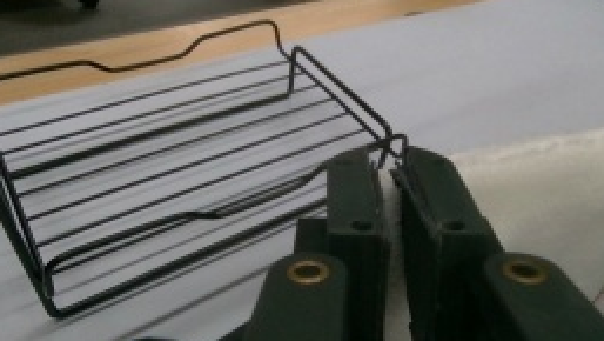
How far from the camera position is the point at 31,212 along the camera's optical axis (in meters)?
0.29

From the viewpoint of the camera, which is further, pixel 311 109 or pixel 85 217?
pixel 311 109

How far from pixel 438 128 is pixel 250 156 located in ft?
0.48

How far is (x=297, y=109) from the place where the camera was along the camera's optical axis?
0.38 meters

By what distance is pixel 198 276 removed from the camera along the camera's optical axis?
27.0 cm

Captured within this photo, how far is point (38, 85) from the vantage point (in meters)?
0.41

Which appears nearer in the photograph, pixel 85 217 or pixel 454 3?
pixel 85 217

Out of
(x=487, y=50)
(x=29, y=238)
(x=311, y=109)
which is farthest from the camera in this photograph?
(x=487, y=50)

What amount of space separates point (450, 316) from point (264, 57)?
0.38 meters

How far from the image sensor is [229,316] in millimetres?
255

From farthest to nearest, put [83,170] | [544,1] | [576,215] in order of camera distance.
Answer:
[544,1] > [83,170] > [576,215]

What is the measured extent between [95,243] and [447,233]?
0.788 ft

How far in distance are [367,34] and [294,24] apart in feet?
0.25

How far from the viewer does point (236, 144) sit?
349 millimetres

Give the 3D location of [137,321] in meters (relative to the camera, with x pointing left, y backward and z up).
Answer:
(0.078, -0.249, -0.072)

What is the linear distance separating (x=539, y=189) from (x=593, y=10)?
1.880 ft

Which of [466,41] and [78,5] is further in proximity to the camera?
[78,5]

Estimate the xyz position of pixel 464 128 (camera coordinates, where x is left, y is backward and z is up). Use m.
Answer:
(-0.126, -0.388, 0.033)

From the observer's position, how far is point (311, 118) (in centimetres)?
37.7

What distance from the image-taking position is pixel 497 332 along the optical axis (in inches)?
2.49

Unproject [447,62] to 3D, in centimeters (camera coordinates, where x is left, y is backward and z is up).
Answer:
(-13.5, -46.1, 10.0)

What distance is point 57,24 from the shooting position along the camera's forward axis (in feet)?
5.24

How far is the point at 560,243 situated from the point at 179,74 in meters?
0.32
